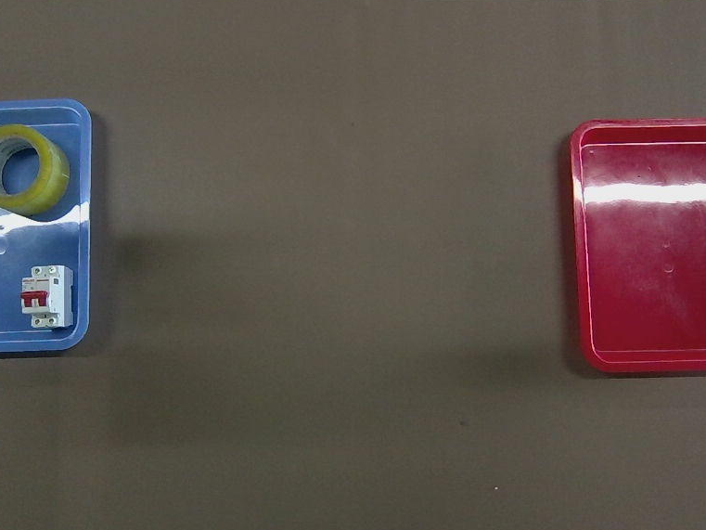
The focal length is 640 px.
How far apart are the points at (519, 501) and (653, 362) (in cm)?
24.9
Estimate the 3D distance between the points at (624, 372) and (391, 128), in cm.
44.6
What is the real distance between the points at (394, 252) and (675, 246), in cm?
37.6
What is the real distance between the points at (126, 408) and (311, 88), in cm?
50.0
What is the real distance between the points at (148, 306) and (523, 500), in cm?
55.2
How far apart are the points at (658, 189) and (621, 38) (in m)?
0.22
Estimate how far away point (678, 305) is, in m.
0.85
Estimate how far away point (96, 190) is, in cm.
85.2
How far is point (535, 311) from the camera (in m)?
0.85
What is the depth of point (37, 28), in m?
0.89
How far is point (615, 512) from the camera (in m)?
0.82
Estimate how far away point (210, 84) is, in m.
0.89
